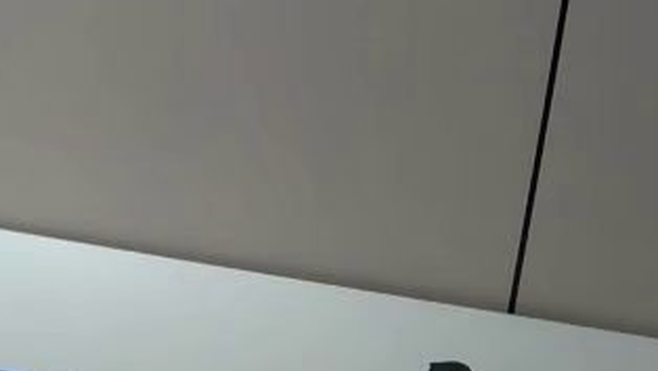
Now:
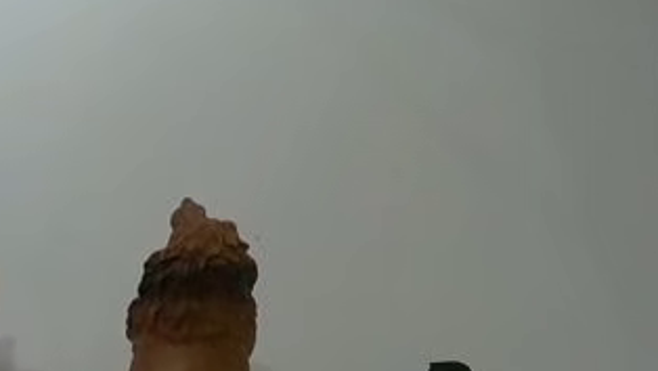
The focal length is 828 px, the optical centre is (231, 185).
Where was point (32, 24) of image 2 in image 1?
out of view
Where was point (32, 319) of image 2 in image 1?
out of view
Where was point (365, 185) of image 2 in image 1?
out of view
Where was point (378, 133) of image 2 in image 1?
out of view
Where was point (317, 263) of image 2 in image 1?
out of view
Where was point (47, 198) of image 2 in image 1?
out of view
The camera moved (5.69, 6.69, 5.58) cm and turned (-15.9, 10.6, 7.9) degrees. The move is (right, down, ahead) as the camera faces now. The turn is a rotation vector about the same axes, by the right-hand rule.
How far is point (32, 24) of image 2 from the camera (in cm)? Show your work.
Same point in image 1: out of view, so can't triangulate
Depth by eye ≈ 44.5 cm
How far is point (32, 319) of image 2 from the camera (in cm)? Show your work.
Same point in image 1: out of view, so can't triangulate
Depth by eye ≈ 28.6 cm
